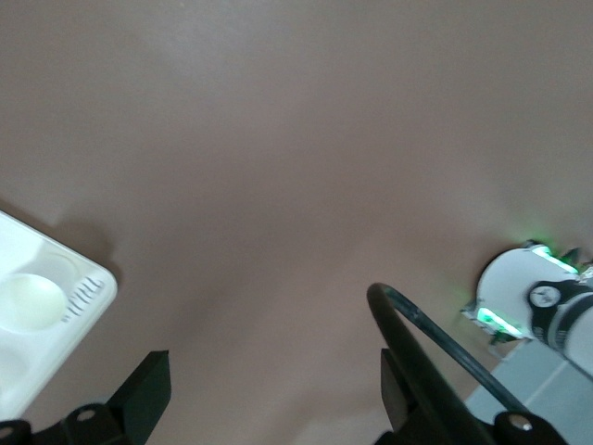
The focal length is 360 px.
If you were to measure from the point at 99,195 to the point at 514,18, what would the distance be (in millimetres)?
641

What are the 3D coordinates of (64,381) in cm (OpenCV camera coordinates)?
(-34.4, 23.2, 52.2)

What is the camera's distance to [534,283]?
60.4 centimetres

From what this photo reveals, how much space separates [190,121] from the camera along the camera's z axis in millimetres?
456

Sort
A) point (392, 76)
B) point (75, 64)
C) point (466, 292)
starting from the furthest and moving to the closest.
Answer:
point (466, 292)
point (392, 76)
point (75, 64)

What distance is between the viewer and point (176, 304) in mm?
532

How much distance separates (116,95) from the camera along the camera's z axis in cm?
42.4

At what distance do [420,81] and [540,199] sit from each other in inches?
13.75

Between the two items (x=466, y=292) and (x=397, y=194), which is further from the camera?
(x=466, y=292)

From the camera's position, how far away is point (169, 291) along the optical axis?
0.52m

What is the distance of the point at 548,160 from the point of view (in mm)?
638

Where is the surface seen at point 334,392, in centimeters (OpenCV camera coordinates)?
(6.7, 32.1, 67.9)

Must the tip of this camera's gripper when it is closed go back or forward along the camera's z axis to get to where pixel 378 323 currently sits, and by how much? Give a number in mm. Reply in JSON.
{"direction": "back", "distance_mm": 32}

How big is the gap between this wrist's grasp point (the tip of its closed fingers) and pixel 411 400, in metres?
0.07

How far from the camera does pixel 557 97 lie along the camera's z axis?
59.8 cm

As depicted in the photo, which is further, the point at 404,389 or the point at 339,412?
the point at 339,412

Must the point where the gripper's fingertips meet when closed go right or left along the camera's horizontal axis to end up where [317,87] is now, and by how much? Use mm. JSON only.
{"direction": "right", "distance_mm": 36}

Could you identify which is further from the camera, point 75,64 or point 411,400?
point 75,64

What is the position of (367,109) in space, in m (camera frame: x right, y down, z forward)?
(0.099, -0.164, 0.515)

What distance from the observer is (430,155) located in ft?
1.86

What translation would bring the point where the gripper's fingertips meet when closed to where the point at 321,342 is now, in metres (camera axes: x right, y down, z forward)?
(0.052, 0.149, 0.467)

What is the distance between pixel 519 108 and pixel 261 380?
0.63 metres

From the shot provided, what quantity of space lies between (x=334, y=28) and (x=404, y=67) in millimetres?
118

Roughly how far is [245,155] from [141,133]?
132 mm

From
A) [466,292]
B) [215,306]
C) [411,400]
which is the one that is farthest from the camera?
[466,292]

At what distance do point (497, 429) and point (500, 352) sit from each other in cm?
81.2

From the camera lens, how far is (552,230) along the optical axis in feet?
2.29
